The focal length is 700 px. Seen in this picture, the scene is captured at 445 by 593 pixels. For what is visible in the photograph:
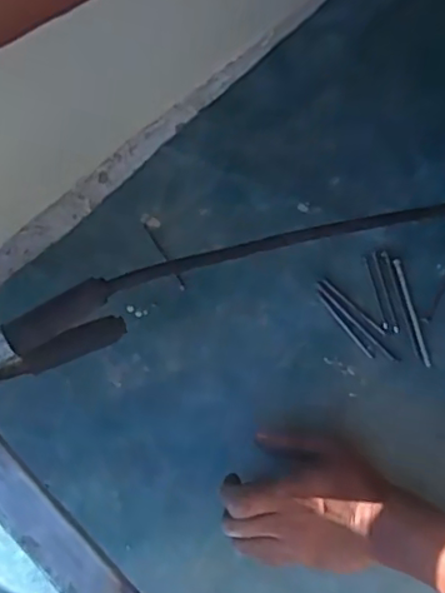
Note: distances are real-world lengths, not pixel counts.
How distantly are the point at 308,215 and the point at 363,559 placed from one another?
0.966 feet

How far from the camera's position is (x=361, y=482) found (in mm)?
513

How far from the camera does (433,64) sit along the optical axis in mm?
689

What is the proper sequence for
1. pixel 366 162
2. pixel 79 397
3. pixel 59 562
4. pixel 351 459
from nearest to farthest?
1. pixel 59 562
2. pixel 351 459
3. pixel 79 397
4. pixel 366 162

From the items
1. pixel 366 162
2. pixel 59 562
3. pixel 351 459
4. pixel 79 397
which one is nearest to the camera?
pixel 59 562

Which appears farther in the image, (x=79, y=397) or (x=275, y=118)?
(x=275, y=118)

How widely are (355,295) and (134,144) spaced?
24.6cm

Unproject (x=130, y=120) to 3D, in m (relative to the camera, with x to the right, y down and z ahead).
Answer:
(-0.089, -0.170, 0.710)

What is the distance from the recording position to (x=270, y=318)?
1.962 feet

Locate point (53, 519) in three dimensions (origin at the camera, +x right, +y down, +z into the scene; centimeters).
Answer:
(-10.6, 14.1, 43.4)

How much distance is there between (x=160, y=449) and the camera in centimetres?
56.5

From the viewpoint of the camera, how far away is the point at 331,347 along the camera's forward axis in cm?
58.9

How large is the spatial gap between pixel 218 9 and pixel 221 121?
10.4 cm

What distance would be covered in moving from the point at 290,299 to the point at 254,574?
229 millimetres

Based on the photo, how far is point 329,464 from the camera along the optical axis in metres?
0.517

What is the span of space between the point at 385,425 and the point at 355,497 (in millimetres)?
86

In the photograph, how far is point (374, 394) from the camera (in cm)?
57.8

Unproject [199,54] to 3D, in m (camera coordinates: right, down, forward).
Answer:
(-0.021, -0.229, 0.694)

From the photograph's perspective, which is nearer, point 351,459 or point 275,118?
point 351,459

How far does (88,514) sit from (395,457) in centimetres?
25.2

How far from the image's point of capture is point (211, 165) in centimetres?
64.8

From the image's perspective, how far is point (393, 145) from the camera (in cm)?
65.9

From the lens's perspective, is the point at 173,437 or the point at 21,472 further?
the point at 173,437
